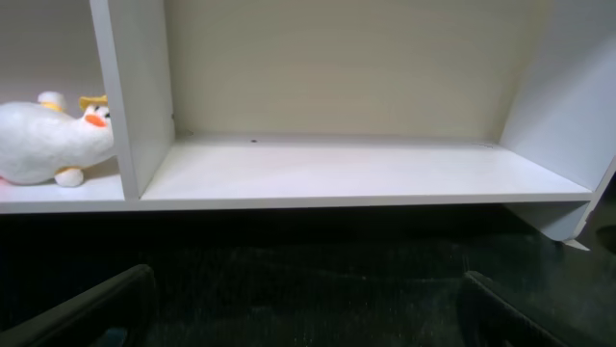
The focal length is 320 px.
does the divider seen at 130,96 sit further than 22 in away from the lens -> No.
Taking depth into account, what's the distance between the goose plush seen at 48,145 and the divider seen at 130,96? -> 88 mm.
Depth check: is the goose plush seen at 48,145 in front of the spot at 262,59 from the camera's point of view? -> Yes.
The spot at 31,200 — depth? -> 279 mm.
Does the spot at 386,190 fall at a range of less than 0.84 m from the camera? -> Yes.
